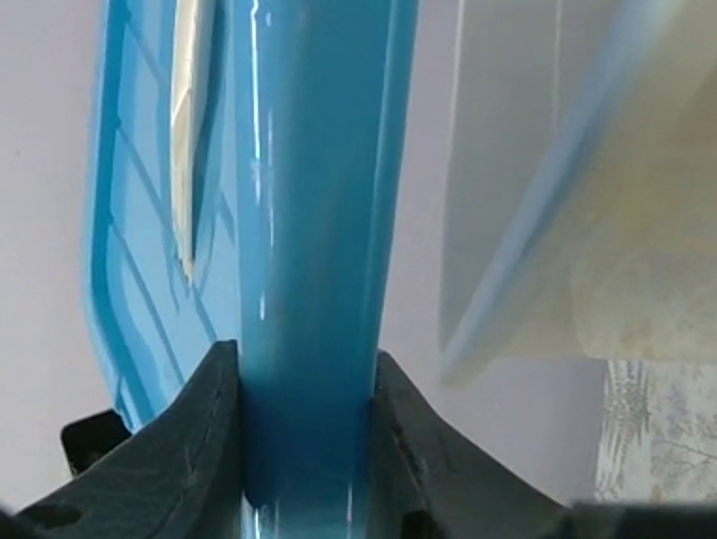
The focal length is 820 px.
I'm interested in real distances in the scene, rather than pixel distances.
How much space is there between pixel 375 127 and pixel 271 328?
0.100 feet

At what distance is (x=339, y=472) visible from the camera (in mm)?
119

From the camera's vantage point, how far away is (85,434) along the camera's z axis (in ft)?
1.25

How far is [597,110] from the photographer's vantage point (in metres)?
0.12

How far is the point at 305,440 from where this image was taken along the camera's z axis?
0.12m

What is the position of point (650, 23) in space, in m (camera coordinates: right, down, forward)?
(0.035, -0.030, 0.099)

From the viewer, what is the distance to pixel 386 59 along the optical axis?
0.10 m

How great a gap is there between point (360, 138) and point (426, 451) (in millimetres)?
38

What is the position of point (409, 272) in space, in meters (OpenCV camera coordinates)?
(0.047, 0.003, 0.788)

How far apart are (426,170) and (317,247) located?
693 millimetres

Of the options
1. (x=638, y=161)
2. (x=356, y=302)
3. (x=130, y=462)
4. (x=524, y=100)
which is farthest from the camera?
(x=524, y=100)

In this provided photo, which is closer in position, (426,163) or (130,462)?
(130,462)

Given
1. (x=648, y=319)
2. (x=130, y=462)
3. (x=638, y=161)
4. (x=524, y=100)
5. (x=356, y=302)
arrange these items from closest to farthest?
1. (x=130, y=462)
2. (x=356, y=302)
3. (x=638, y=161)
4. (x=648, y=319)
5. (x=524, y=100)

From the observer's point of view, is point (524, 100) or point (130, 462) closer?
point (130, 462)

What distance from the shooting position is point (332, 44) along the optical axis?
0.311ft

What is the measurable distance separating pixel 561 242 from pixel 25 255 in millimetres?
728

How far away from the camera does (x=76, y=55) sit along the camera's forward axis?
0.80 metres

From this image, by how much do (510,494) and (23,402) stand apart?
0.80 m

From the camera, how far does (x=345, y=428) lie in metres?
0.12

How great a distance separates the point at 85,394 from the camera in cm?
79.1

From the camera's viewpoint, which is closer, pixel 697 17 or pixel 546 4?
pixel 697 17

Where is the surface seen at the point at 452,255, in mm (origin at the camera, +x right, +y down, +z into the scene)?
(42, -6, 370)
